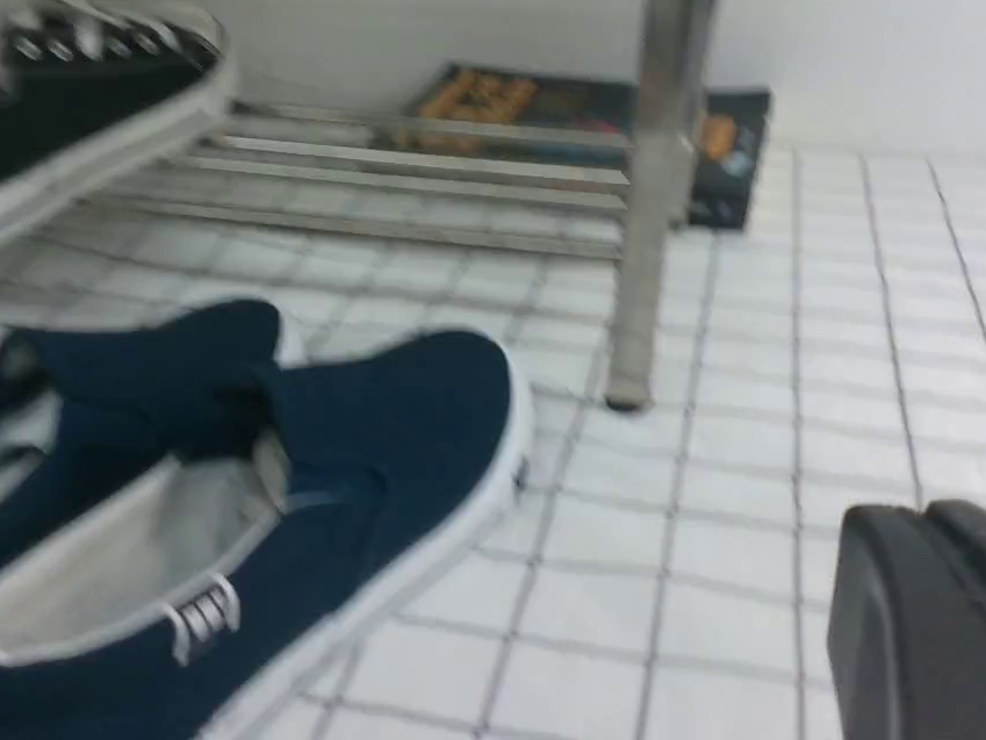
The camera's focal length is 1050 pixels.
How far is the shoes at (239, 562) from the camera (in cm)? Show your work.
Physical size ≈ 8.7 cm
Opposite edges: (158, 465), (322, 661)
Apparent size = √((322 - 158)² + (661 - 465)²) = 256 px
Distance from the camera = focal length × physical size / apparent size = 1050 × 8.7 / 256 = 35.7 cm
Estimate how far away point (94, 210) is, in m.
0.693
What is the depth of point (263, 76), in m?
0.855
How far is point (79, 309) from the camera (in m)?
0.579
